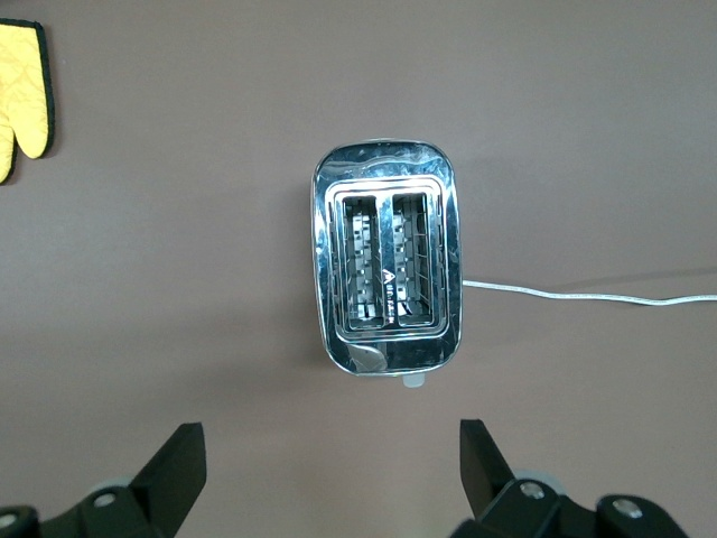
Question: What is the distance between the camera and the spot at pixel <426, 168>, in centimetres?
Answer: Roughly 44.6 cm

Question: 130 cm — is the spot at pixel <93, 117> closer than that to the camera? Reply YES or NO.
Answer: YES

Question: I need to know which is nearer the camera, the spot at pixel <150, 293> or the spot at pixel <378, 368>.
Answer: The spot at pixel <378, 368>

Question: Range to the spot at pixel <208, 49>, in centimetres?
Answer: Roughly 60.6 cm

